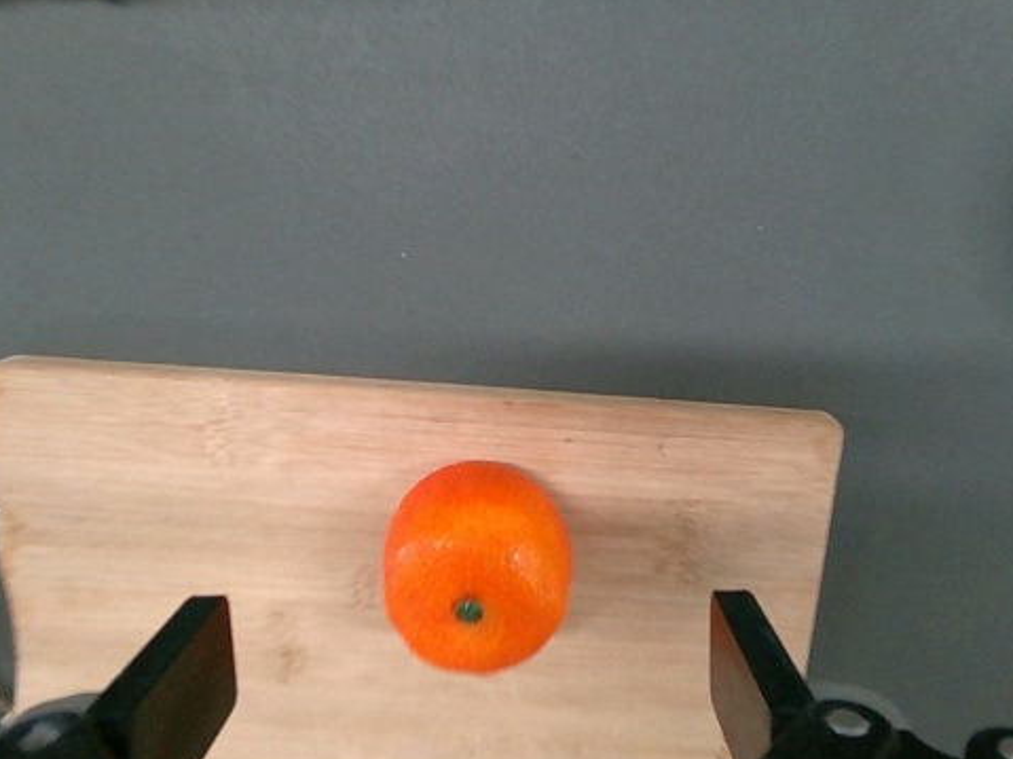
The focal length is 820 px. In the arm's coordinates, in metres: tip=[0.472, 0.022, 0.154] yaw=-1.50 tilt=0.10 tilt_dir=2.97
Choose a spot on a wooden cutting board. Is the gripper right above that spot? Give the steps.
Wooden cutting board: at (151, 487)
Spot straight below the gripper: (509, 425)
Offset right in the image ≈ -0.142 m
Offset up in the image ≈ -0.023 m
Image right, in the arm's axes = (cos(yaw), sin(yaw)) = (cos(-1.50), sin(-1.50)) = (0.071, -0.997)
Image up, in the arm's axes = (-sin(yaw), cos(yaw)) = (0.997, 0.071)
Move = offset right × image right + offset up × image up = -0.142 × (0.071, -0.997) + (-0.023) × (0.997, 0.071) = (-0.033, 0.140) m
Goal = tip + move = (0.472, 0.022) + (-0.033, 0.140) = (0.439, 0.162) m
Distance to move = √((-0.033)² + 0.140²) = 0.144 m
Lined up (within 0.02 m)? 0.144 ≥ 0.02, so no
